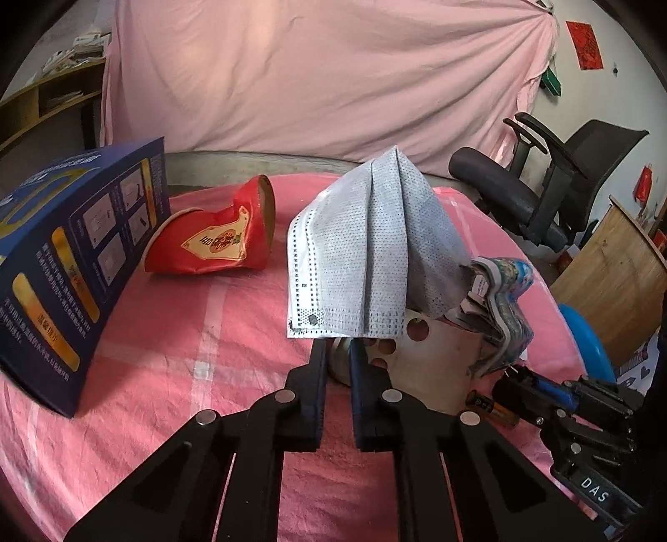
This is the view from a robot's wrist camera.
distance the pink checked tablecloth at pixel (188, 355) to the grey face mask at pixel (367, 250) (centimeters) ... 9.5
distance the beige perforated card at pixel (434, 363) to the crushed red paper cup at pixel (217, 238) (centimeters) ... 13.1
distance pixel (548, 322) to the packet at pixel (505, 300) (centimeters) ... 14.0
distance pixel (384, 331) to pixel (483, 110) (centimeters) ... 118.7
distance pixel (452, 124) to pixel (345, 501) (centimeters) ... 118.4
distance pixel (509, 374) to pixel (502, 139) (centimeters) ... 121.4
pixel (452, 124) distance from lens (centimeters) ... 84.5
